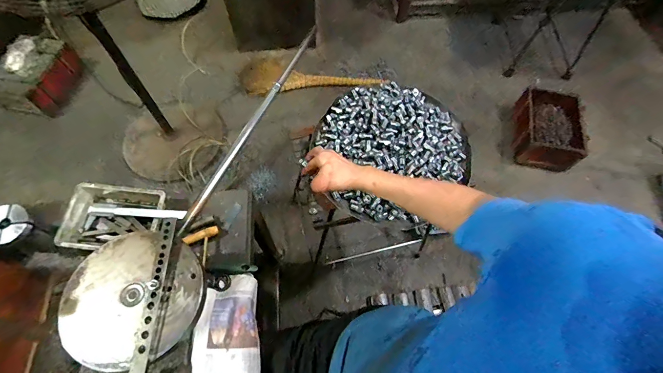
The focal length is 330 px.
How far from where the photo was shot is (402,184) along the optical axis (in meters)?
0.515

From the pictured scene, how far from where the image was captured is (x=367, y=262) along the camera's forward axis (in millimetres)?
1363

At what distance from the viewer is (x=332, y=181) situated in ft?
1.869

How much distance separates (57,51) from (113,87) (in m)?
0.317

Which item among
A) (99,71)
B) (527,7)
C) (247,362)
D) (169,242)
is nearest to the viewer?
(169,242)

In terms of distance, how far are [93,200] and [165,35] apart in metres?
1.623

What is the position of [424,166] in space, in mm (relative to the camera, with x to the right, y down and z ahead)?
(207, -45, 733)

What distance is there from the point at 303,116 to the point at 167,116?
664mm

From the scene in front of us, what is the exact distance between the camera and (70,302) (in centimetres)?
46.2

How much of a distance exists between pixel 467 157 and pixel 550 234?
57.1 centimetres

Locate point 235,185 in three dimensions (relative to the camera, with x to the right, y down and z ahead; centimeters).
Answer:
(-42.2, -0.5, 145.2)

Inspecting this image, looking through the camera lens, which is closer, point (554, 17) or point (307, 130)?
point (307, 130)

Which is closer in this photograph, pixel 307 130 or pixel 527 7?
pixel 307 130

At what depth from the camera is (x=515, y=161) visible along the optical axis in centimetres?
160.4

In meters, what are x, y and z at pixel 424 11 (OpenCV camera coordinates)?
(0.555, -1.046, 1.979)

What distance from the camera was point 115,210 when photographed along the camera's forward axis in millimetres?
640

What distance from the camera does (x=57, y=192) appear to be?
134.6 centimetres

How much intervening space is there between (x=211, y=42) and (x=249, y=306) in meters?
1.773

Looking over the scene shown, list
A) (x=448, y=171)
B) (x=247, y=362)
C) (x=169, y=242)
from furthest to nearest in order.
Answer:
(x=448, y=171) → (x=247, y=362) → (x=169, y=242)

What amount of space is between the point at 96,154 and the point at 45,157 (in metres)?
0.244

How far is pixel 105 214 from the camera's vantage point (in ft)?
2.115

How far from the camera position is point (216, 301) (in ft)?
1.930

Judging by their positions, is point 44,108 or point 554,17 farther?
point 554,17
